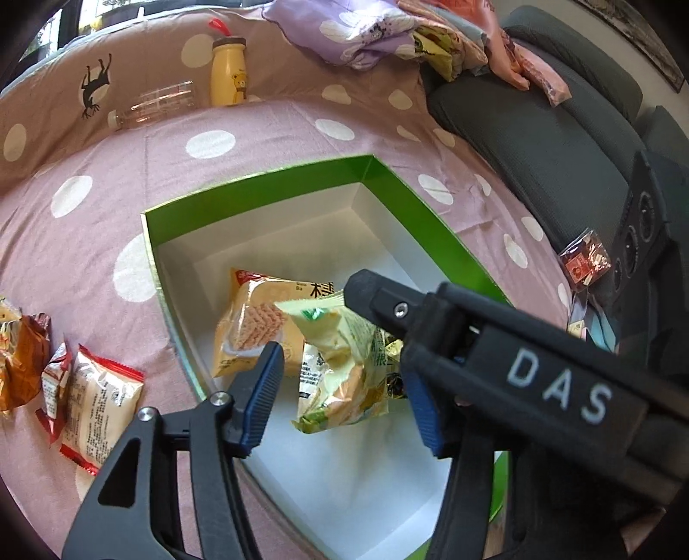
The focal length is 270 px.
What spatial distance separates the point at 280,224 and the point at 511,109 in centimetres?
68.5

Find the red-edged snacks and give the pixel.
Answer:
(99, 396)

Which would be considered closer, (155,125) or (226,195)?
(226,195)

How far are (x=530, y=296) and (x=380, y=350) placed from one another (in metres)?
0.34

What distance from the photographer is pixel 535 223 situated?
0.51m

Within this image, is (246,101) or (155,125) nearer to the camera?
(155,125)

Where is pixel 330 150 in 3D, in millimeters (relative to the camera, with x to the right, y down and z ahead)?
(-21, -182, 336)

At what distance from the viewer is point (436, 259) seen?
220 mm

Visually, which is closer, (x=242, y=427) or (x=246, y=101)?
(x=242, y=427)

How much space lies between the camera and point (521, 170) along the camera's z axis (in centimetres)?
50.4

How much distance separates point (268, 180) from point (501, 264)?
0.34 m

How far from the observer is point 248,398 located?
2.96 inches

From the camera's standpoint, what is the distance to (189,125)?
0.947 feet

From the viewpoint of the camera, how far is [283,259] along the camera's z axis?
0.22m

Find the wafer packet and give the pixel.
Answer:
(254,332)

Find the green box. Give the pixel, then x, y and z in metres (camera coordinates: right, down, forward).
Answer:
(259, 193), at (-0.065, -0.067, 0.185)

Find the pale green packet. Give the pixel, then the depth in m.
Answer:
(336, 362), 0.124 m

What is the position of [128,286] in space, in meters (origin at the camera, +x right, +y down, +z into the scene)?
(-0.179, 0.004, 0.165)

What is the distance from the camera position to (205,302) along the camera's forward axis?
7.18 inches

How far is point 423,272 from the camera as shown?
0.24 m

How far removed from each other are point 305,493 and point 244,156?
0.34 meters
